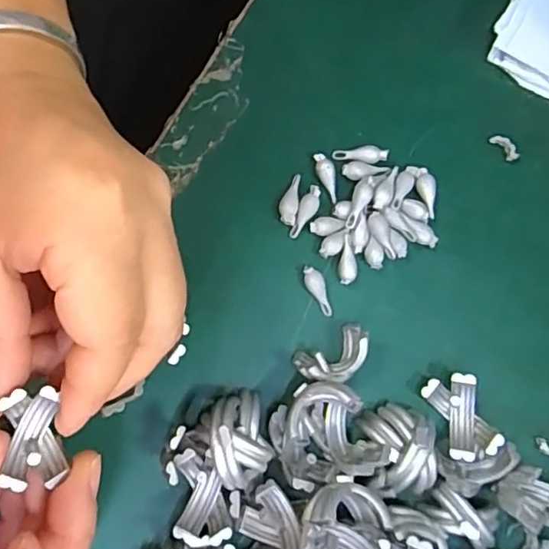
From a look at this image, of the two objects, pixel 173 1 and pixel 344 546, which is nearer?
pixel 344 546

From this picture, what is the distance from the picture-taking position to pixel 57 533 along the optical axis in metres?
0.167

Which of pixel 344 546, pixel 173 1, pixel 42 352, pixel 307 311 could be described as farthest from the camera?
pixel 173 1

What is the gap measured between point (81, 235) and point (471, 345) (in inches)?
6.74

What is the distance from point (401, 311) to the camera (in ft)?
0.799

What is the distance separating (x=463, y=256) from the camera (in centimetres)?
24.9

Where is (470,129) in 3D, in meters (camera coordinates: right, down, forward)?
(0.086, -0.064, 0.254)

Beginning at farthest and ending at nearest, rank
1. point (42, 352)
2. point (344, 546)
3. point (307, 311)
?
1. point (307, 311)
2. point (344, 546)
3. point (42, 352)

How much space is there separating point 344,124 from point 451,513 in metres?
0.160

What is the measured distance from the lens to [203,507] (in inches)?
8.20

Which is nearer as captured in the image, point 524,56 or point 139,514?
point 139,514

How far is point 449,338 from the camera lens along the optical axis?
0.245 meters

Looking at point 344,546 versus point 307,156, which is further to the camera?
point 307,156

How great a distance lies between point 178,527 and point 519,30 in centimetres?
24.6

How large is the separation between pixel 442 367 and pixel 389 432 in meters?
0.038

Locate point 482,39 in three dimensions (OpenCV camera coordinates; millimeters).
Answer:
(95, -107, 260)

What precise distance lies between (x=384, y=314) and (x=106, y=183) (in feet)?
0.455

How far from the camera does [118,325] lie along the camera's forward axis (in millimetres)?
153

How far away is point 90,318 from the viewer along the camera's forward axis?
0.149m

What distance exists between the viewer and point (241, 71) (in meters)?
0.248

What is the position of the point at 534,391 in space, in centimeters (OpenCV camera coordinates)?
(10.5, 4.7, 24.4)

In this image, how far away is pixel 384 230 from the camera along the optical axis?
23.8 centimetres

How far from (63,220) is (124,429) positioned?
0.112 meters
